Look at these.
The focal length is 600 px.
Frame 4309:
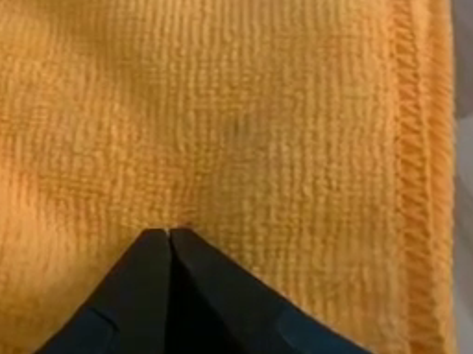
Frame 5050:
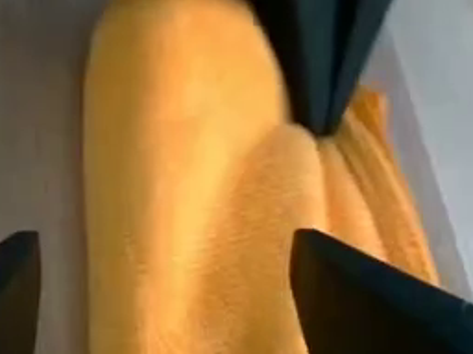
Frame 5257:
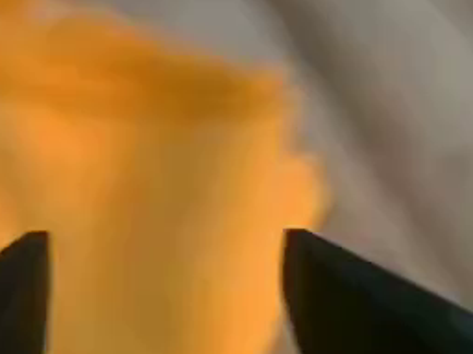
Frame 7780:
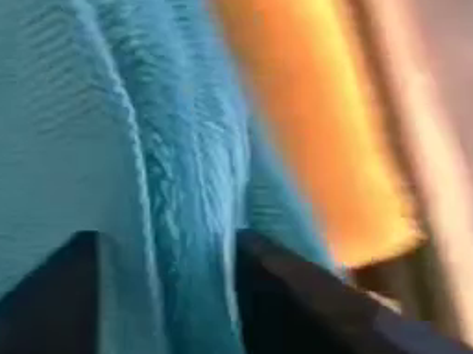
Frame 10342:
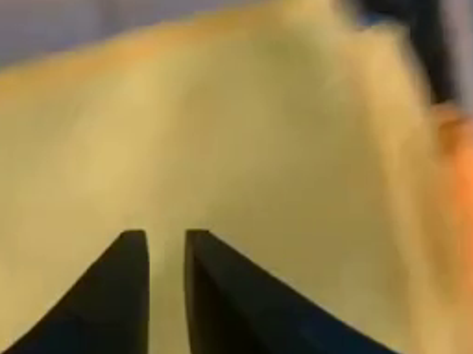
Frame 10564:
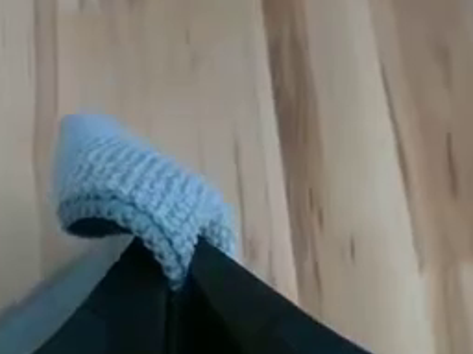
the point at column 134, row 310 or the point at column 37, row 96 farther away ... point at column 37, row 96
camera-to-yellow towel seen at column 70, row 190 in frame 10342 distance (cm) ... 17.1
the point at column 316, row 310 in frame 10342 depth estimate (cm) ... 7.8
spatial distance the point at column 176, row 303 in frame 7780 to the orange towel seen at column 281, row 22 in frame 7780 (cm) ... 5.9
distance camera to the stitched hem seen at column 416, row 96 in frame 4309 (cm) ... 11.9
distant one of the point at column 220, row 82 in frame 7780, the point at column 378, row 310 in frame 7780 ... point at column 220, row 82 in frame 7780
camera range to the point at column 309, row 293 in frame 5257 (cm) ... 9.8
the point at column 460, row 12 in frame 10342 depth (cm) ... 23.8
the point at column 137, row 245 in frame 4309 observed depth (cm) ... 9.5
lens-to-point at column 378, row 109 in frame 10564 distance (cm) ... 25.1
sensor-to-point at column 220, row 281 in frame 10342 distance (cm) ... 8.5
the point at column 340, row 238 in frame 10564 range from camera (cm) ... 23.7
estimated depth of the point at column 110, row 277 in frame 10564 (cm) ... 8.2
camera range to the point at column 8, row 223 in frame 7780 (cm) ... 11.2
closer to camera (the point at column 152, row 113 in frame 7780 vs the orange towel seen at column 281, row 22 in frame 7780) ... point at column 152, row 113 in frame 7780
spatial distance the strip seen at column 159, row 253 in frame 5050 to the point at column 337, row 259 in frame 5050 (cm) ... 4.7
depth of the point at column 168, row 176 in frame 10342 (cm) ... 18.0
